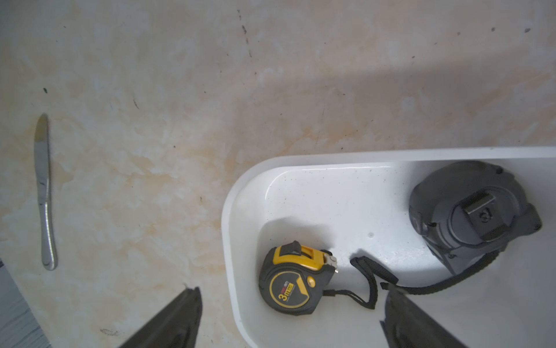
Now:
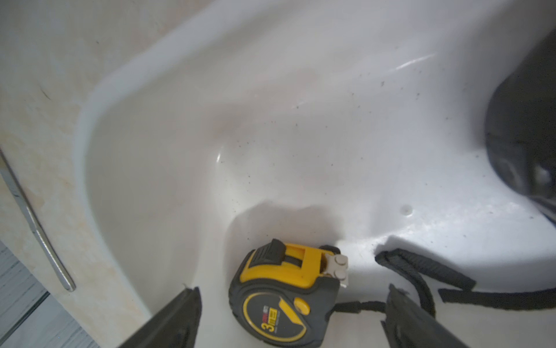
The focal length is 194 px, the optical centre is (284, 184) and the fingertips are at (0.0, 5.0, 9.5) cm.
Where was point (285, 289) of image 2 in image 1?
[303, 270]
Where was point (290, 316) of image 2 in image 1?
[301, 289]
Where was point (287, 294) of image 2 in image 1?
[304, 273]
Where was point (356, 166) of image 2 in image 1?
[349, 207]
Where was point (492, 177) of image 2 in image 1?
[410, 225]
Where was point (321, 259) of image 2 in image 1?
[323, 256]
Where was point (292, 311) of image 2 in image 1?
[304, 285]
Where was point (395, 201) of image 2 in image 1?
[365, 229]
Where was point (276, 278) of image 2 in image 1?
[299, 262]
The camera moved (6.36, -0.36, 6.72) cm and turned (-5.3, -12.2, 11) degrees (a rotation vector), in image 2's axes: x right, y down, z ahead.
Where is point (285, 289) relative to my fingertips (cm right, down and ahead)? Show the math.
In image 1: (303, 270)
Lens distortion: small
Without the rotation = (303, 270) rotated by (5.3, 12.2, -11) degrees = (360, 244)
Disparity in x = 360 - 285 = 75 px
Pixels from centre = 360 - 284 = 76 px
Depth = (focal length × move right - pixels from centre × move ahead) / disparity = (194 × 6.36 - 76 × 6.72) / 75 = (1233.84 - 510.72) / 75 = 723.12 / 75 = 9.6 cm
Right of the camera ≈ 0.1 cm
Down from the camera ≈ 4.8 cm
From the fingertips = (right, down, depth) - fingertips = (0.1, 4.8, 9.6) - (0.0, 5.0, 9.5) = (0.1, -0.2, 0.1) cm
Between the fingers? yes
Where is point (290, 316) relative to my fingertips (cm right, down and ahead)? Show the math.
In image 1: (301, 289)
Lens distortion: small
Without the rotation = (301, 289) rotated by (5.3, 12.2, -11) degrees = (361, 263)
Disparity in x = 361 - 290 = 71 px
Pixels from centre = 361 - 284 = 77 px
Depth = (focal length × move right - pixels from centre × move ahead) / disparity = (194 × 6.36 - 77 × 6.72) / 71 = (1233.84 - 517.44) / 71 = 716.4 / 71 = 10.1 cm
Right of the camera ≈ 0.3 cm
Down from the camera ≈ 6.4 cm
From the fingertips = (right, down, depth) - fingertips = (0.3, 6.4, 10.1) - (0.0, 5.0, 9.5) = (0.3, 1.4, 0.6) cm
Between the fingers? maybe
